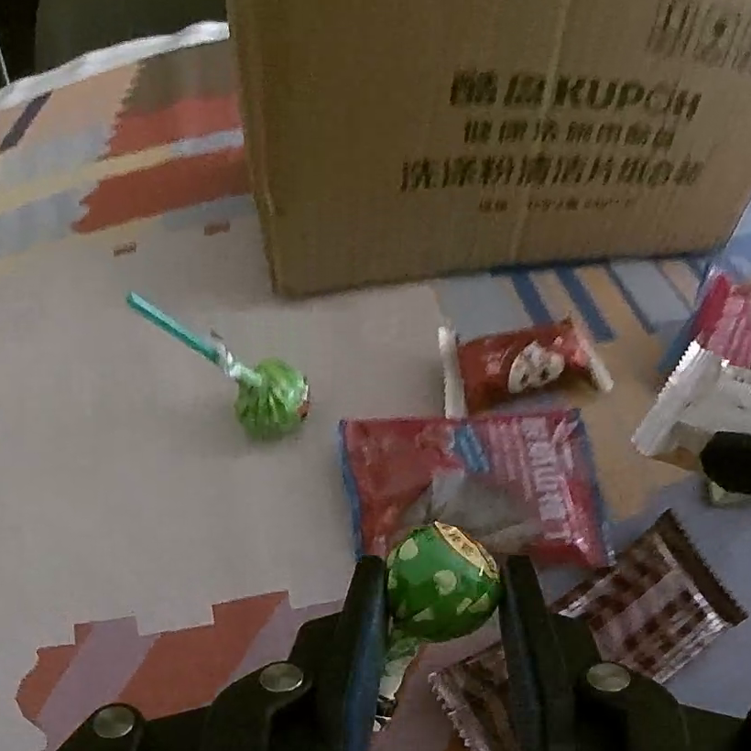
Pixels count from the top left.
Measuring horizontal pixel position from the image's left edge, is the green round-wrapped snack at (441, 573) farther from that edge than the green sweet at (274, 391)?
Yes.
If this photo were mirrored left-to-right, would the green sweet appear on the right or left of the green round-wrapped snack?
Right.
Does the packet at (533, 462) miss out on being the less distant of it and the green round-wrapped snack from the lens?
Yes.
